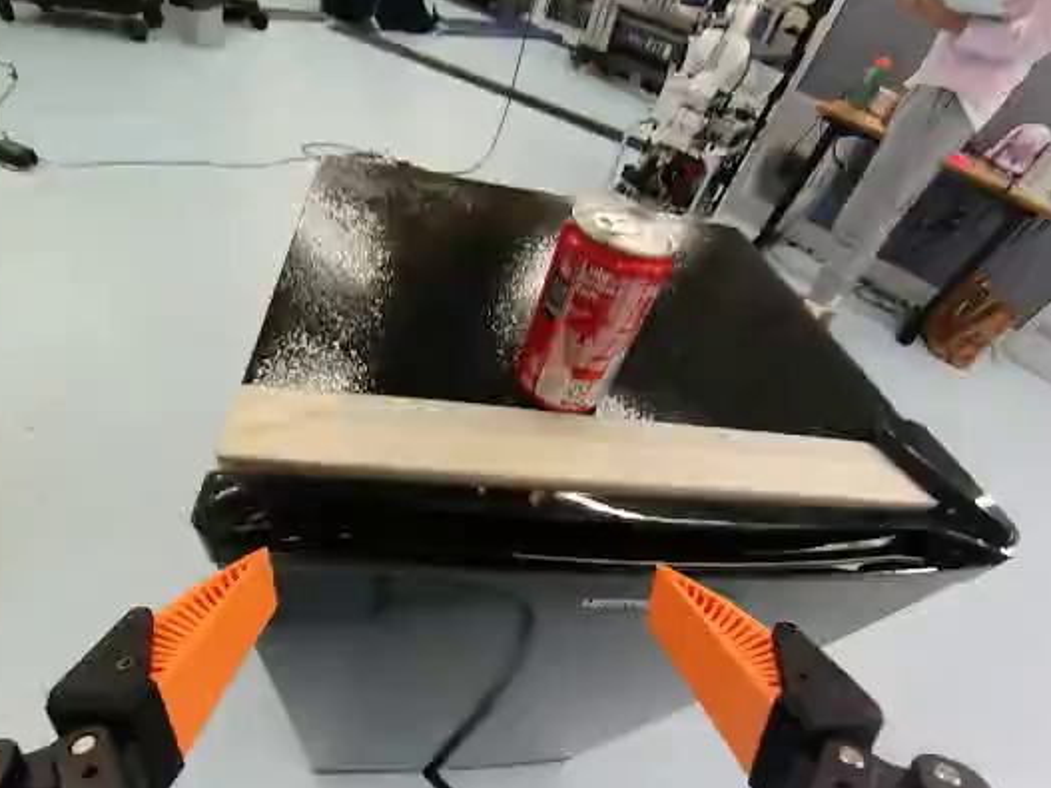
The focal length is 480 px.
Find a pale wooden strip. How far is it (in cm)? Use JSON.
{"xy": [278, 431], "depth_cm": 25.3}
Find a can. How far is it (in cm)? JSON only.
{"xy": [615, 248], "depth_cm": 21.8}
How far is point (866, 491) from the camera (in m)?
0.299
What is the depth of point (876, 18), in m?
2.170
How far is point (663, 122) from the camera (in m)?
2.402
